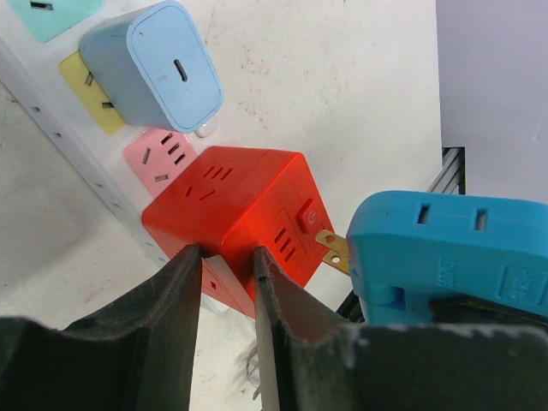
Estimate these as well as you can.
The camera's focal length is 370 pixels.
The photo places the point at (276, 123) at a depth of 11.2 inches.
The photo places the point at (99, 88) at a depth of 5.8 inches.
The photo places the point at (228, 207) at a depth of 5.8 inches.
The photo places the point at (282, 221) at a depth of 6.2 inches.
The photo places the point at (44, 205) at a depth of 6.5 inches.
The photo places the point at (207, 381) at a depth of 10.4 inches.
